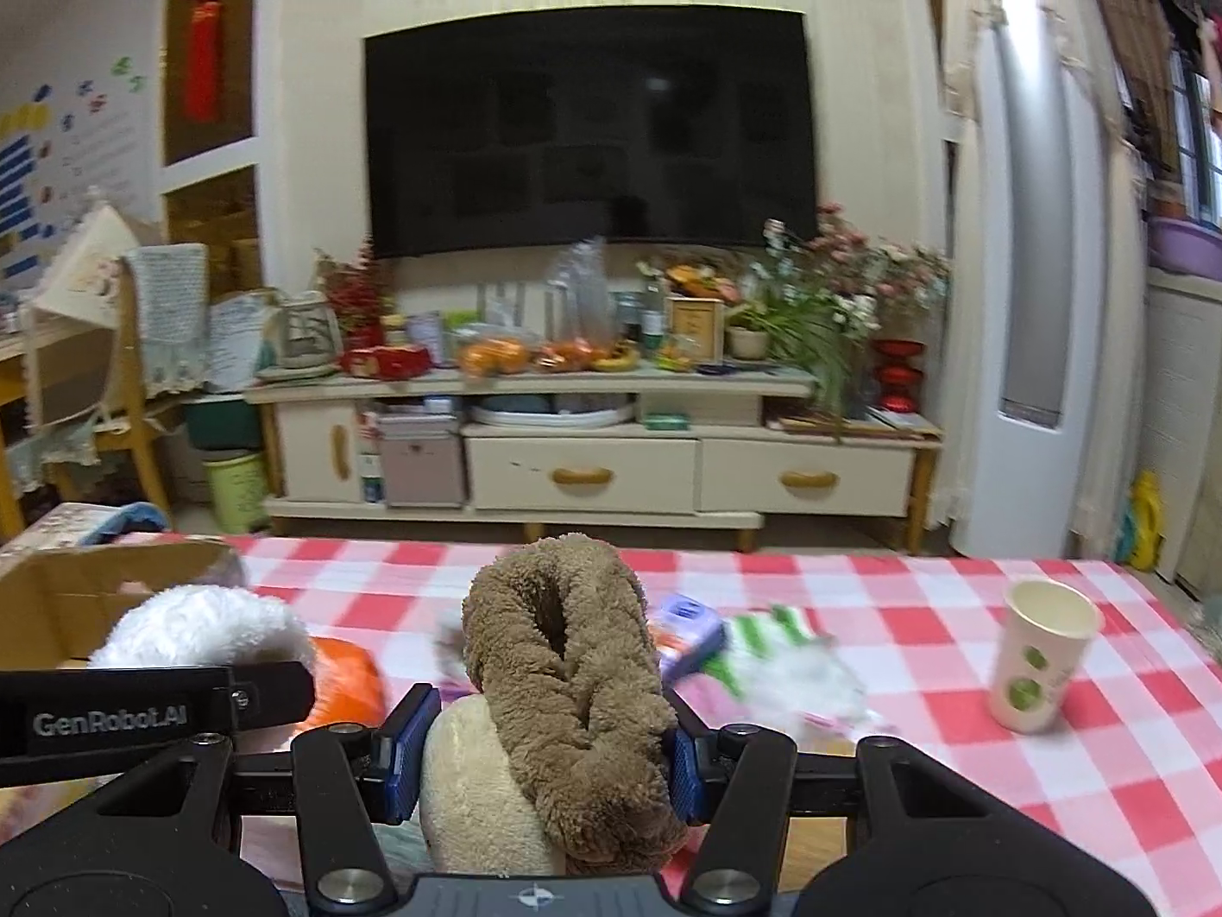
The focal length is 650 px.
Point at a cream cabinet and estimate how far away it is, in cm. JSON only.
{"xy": [595, 464], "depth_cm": 142.5}
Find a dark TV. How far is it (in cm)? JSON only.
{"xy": [591, 141], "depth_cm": 135.8}
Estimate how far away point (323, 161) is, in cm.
151.7
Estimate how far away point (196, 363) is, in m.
1.603
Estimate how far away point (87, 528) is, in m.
0.695
